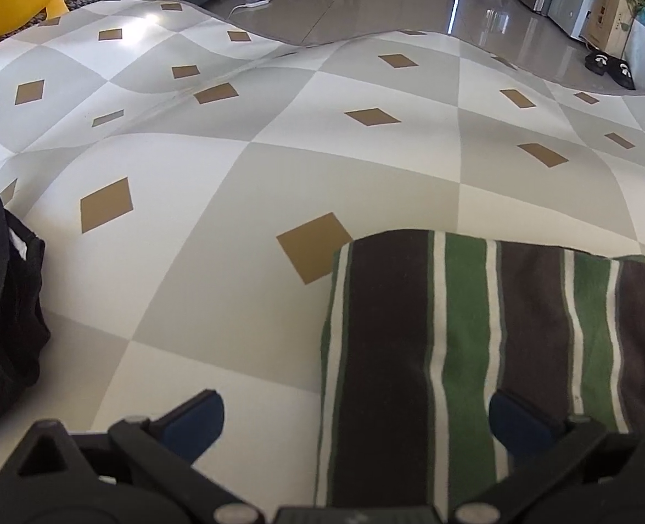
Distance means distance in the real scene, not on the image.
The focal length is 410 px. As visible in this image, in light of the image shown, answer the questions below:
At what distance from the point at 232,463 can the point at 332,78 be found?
1.370ft

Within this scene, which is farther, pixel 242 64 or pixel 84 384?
pixel 242 64

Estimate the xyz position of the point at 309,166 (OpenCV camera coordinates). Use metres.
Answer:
(-0.011, -0.074, 0.311)

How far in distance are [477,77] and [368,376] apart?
505 millimetres

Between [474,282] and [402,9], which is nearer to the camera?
[474,282]

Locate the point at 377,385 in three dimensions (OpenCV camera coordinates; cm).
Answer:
(2.4, 5.5, 17.6)

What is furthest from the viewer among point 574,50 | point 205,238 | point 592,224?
point 574,50

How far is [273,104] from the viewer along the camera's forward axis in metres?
0.395

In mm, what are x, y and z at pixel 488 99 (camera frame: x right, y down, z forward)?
(210, -217, 472)

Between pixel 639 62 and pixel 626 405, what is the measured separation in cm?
202.9

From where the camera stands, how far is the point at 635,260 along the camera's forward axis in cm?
19.7

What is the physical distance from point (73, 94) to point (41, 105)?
0.053 meters

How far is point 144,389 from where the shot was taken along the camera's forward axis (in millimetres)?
194

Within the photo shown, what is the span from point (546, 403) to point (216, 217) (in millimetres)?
232

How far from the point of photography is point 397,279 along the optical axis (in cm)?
20.5

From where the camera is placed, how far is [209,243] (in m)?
0.259

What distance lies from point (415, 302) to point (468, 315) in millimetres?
27

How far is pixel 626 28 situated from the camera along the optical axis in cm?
133.3

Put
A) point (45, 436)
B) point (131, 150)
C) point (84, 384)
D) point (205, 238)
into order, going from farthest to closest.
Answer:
point (131, 150)
point (205, 238)
point (84, 384)
point (45, 436)

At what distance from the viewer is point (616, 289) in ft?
0.640

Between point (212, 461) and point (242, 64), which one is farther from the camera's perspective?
point (242, 64)

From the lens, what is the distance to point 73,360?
20.1cm

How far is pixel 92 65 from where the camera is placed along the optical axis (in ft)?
1.703
